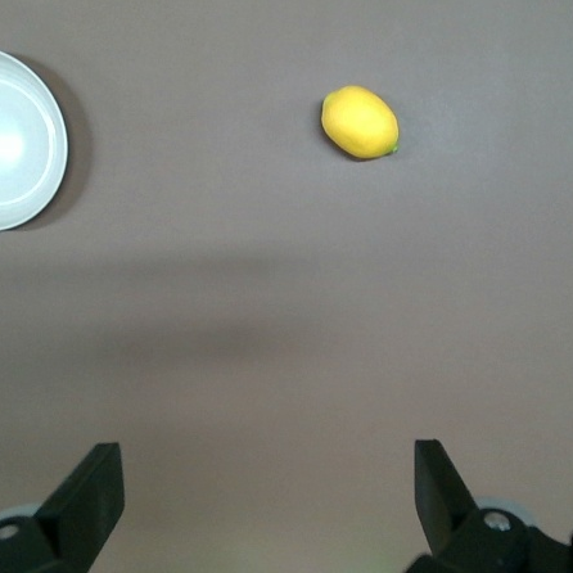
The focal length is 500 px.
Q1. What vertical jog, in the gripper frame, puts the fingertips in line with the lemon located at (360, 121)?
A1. 16.7 centimeters up

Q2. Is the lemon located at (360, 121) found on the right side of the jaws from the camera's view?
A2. yes

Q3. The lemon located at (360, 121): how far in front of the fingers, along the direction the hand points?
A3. approx. 36.7 centimeters

